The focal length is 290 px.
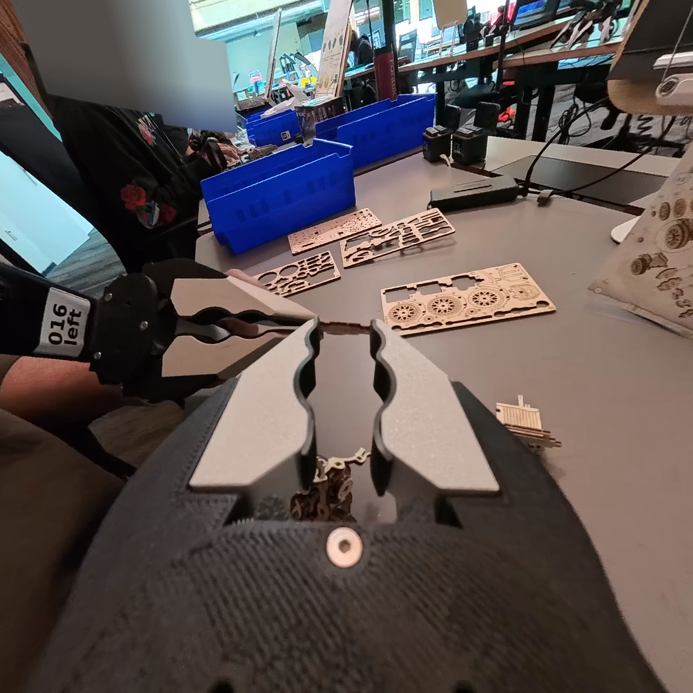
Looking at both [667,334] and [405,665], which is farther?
[667,334]

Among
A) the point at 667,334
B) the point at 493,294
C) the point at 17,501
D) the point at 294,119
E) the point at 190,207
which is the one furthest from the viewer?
the point at 294,119

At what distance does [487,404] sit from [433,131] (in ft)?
2.24

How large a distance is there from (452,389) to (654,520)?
0.18 metres

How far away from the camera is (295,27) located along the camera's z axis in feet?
15.90

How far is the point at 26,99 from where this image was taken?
1251mm

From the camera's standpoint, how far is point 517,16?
7.428 feet

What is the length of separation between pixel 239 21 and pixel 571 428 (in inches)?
256.92

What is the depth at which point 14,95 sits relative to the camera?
1.13m

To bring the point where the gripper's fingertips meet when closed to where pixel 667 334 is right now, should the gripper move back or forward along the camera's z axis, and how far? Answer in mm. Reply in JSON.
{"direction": "forward", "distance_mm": 85}

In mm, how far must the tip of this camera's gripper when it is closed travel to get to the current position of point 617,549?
192

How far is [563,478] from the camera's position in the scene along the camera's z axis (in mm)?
185

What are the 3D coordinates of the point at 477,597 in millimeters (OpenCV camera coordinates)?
(20, 38, 44)

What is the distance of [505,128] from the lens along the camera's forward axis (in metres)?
2.25

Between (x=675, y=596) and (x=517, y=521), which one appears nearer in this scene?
(x=517, y=521)

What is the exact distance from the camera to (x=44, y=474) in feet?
0.76

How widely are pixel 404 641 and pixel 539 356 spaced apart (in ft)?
0.88

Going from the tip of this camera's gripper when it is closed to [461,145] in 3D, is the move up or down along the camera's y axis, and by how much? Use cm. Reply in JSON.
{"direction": "up", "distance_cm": 40.2}

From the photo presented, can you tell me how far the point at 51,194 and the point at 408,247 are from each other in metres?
5.55

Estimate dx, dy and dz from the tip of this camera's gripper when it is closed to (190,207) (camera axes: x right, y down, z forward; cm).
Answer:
(-50.8, -43.6, 79.1)

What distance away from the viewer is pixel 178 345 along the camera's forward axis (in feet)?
0.58

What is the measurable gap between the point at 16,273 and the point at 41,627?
0.21 metres

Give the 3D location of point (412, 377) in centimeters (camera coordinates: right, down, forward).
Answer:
(2.1, 1.0, 9.4)

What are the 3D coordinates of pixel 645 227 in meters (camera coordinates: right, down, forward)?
(0.243, -0.097, 0.237)

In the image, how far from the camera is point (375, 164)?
783mm

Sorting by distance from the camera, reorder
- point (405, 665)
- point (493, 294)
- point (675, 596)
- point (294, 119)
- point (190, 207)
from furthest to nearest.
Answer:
point (294, 119) → point (190, 207) → point (493, 294) → point (675, 596) → point (405, 665)
